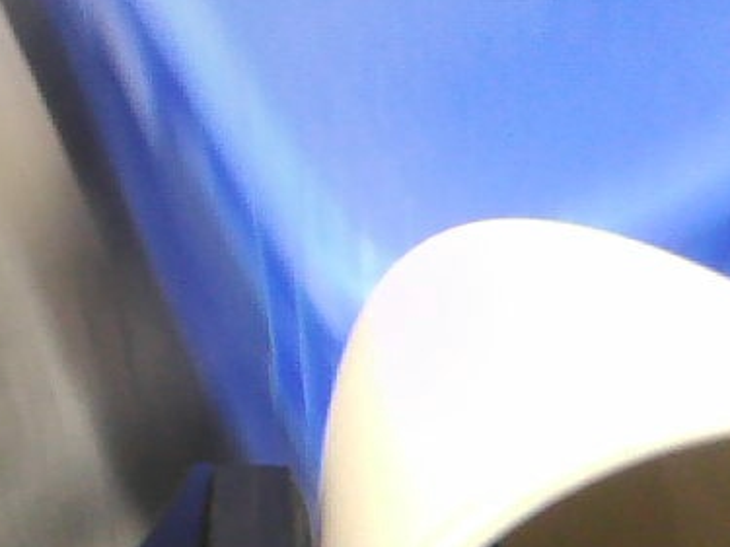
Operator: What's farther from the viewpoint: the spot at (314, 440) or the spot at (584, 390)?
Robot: Farther: the spot at (314, 440)
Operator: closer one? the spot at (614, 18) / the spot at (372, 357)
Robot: Looks like the spot at (372, 357).
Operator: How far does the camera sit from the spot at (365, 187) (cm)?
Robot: About 40.8 centimetres from the camera.
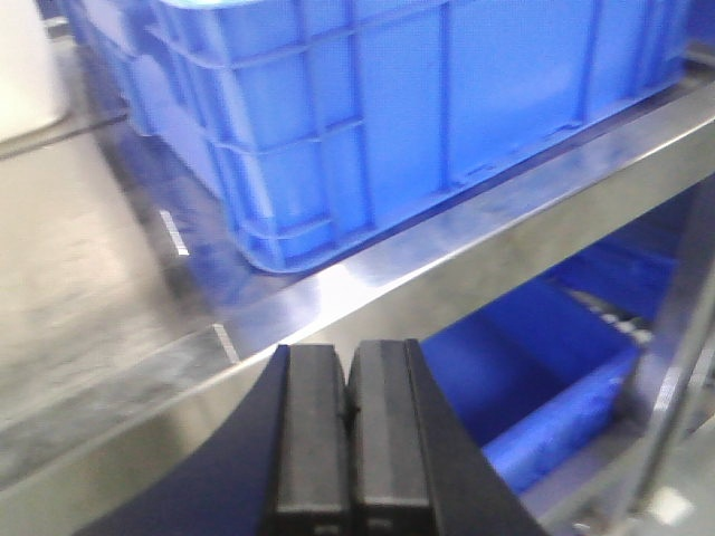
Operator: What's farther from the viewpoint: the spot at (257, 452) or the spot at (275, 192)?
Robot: Farther: the spot at (275, 192)
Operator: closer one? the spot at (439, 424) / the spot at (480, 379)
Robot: Looks like the spot at (439, 424).
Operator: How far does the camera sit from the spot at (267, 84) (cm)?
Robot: About 26.6 centimetres from the camera.
